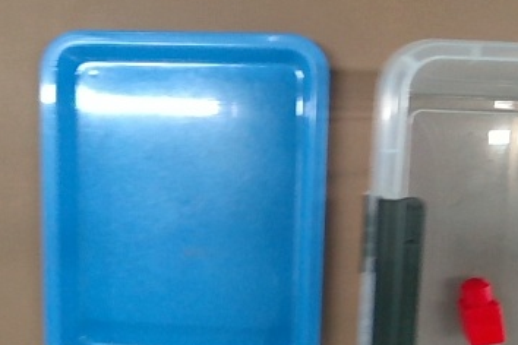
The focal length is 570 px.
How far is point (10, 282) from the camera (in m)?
0.572
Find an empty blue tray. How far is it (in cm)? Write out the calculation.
Position in the image: (188, 228)
Edges: (41, 207), (323, 214)
Size in the image = √((323 − 41)² + (214 − 207)²) = 282 px
Actual size ≈ 26.6 cm
Depth = focal length × actual size ÷ size in the image = 570 × 26.6 ÷ 282 = 53.8 cm
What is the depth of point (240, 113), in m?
0.541
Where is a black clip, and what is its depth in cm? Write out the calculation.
Position in the image: (394, 322)
Edges: (374, 325), (415, 328)
Size in the image = √((415 − 374)² + (328 − 325)²) = 41 px
Actual size ≈ 2.7 cm
Depth = focal length × actual size ÷ size in the image = 570 × 2.7 ÷ 41 = 37.5 cm
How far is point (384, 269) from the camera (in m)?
0.376
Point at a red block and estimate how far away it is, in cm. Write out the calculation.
Position in the image: (482, 310)
Edges: (458, 316), (501, 307)
Size in the image = √((501 − 458)² + (316 − 307)²) = 44 px
Actual size ≈ 3.9 cm
Depth = focal length × actual size ÷ size in the image = 570 × 3.9 ÷ 44 = 50.5 cm
